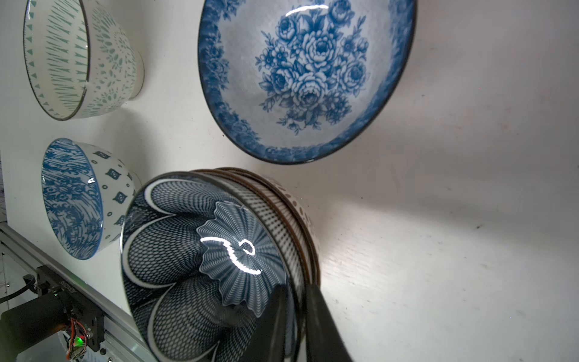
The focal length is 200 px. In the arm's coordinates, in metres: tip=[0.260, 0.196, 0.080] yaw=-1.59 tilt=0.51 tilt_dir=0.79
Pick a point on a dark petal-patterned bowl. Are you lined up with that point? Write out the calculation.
Dark petal-patterned bowl: at (203, 259)
Spot straight below the gripper: (326, 237)
Gap right in the picture: about -0.080 m
Gap up in the picture: about -0.012 m
Picture right, in the arm's axes = (cos(yaw), sin(yaw)) = (cos(-1.59), sin(-1.59)) = (-0.019, -1.000)
Picture up, in the arm's axes = (-sin(yaw), cos(yaw)) = (1.000, -0.019)
Move = gap right * picture right + gap up * picture up = -0.080 * (-0.019, -1.000) + (-0.012) * (1.000, -0.019) = (-0.010, 0.080) m
Target = tip + move = (0.260, 0.196) + (-0.010, 0.080) = (0.250, 0.276) m
Distance to move = sqrt((-0.010)^2 + 0.080^2) = 0.081 m
Lined up (within 0.02 m)? 0.081 >= 0.02, so no
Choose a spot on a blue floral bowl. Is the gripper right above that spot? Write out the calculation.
Blue floral bowl: at (310, 71)
Spot straight below the gripper: (326, 237)
Gap right in the picture: about -0.012 m
Gap up in the picture: about 0.115 m
Picture right, in the arm's axes = (cos(yaw), sin(yaw)) = (cos(-1.59), sin(-1.59)) = (-0.019, -1.000)
Picture up, in the arm's axes = (-sin(yaw), cos(yaw)) = (1.000, -0.019)
Move = gap right * picture right + gap up * picture up = -0.012 * (-0.019, -1.000) + 0.115 * (1.000, -0.019) = (0.115, 0.010) m
Target = tip + move = (0.260, 0.196) + (0.115, 0.010) = (0.375, 0.206) m
Distance to move = sqrt(0.115^2 + 0.010^2) = 0.115 m
Lined up (within 0.02 m)? 0.115 >= 0.02, so no
